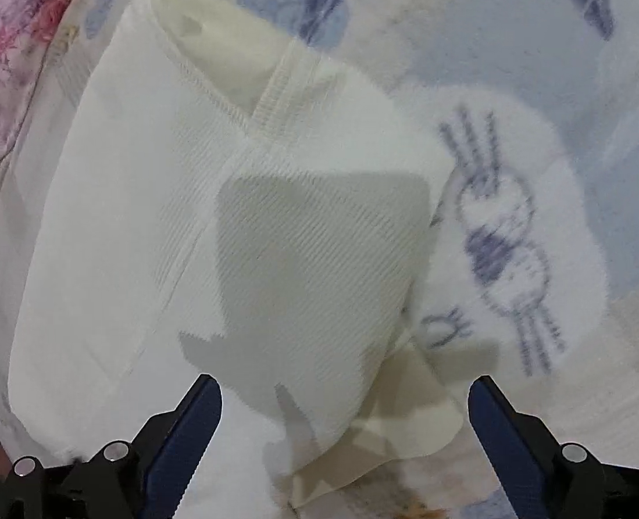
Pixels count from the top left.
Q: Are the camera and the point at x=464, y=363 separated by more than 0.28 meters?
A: No
